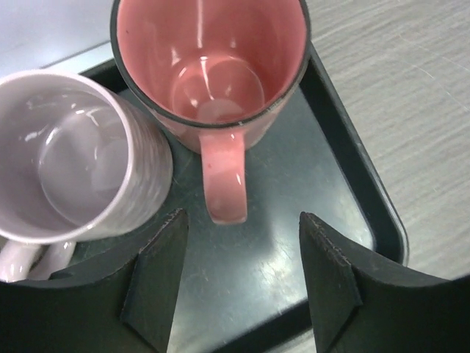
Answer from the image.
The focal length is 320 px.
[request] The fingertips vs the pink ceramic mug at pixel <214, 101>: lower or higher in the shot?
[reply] Lower
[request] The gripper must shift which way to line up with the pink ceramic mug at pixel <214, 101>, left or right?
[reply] left
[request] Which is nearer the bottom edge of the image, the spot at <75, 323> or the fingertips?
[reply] The spot at <75, 323>
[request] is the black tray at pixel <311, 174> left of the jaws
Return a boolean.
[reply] False
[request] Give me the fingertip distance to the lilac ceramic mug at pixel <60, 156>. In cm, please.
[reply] 16.5
